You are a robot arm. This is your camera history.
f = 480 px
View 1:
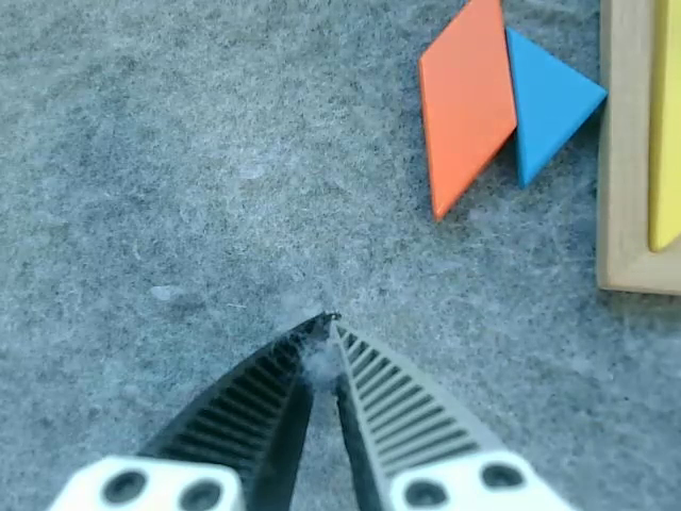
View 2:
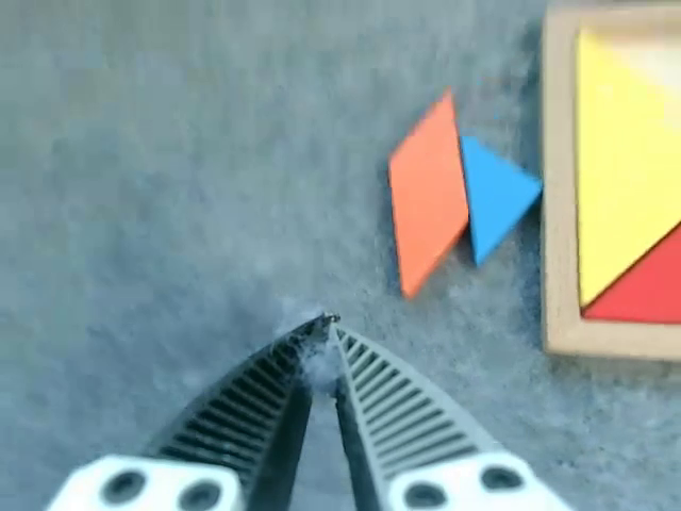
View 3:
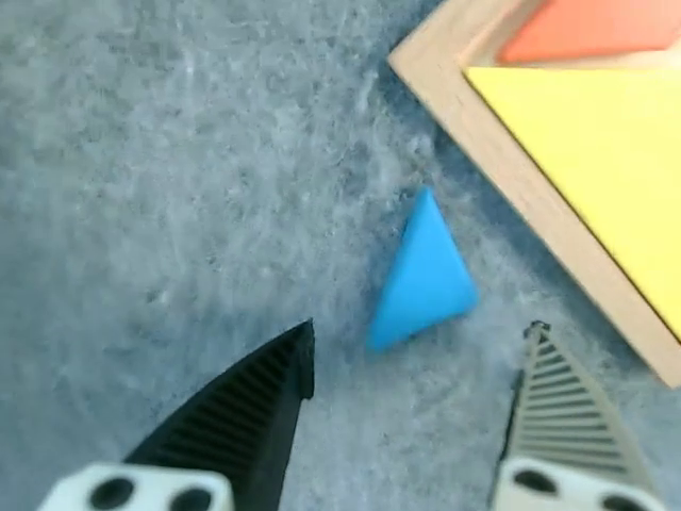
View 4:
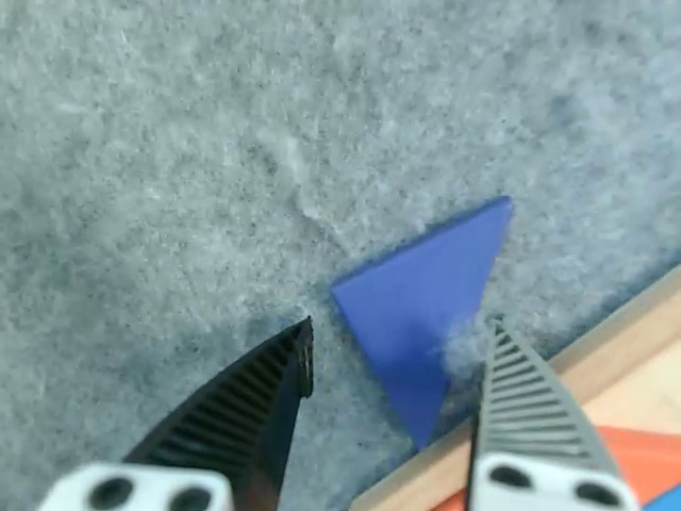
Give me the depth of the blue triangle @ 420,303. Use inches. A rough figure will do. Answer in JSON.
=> {"result_in": 5}
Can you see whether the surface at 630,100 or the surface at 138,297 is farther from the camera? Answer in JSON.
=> {"result": "surface at 138,297"}
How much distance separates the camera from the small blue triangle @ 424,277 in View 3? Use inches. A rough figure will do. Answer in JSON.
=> {"result_in": 5}
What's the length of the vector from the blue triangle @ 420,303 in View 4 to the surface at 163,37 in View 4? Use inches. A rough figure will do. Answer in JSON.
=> {"result_in": 3}
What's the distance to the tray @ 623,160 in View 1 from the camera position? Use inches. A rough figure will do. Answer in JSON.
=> {"result_in": 5}
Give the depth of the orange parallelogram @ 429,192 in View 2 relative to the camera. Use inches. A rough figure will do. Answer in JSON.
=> {"result_in": 7}
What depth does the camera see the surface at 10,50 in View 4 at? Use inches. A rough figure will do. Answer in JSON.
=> {"result_in": 5}
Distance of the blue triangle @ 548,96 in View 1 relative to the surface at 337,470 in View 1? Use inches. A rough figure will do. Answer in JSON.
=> {"result_in": 5}
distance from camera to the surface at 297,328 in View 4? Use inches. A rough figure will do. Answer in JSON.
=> {"result_in": 5}
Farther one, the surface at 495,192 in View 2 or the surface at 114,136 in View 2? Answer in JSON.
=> {"result": "surface at 114,136 in View 2"}
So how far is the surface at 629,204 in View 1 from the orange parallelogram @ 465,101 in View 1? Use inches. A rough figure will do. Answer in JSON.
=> {"result_in": 2}
